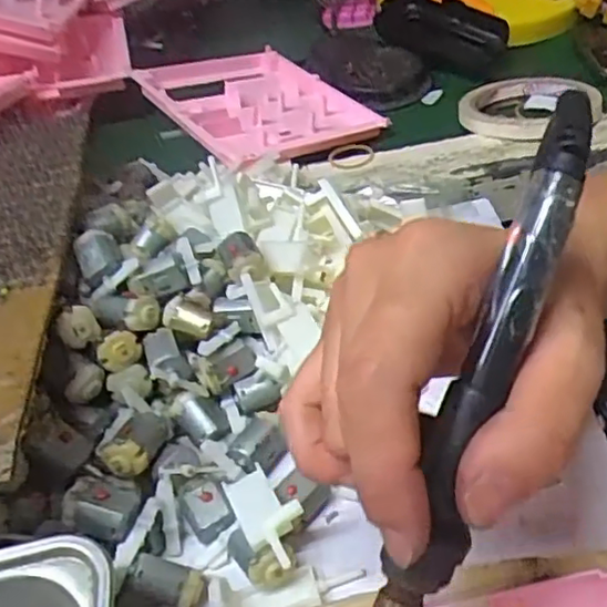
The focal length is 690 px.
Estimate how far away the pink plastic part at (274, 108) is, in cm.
51.3
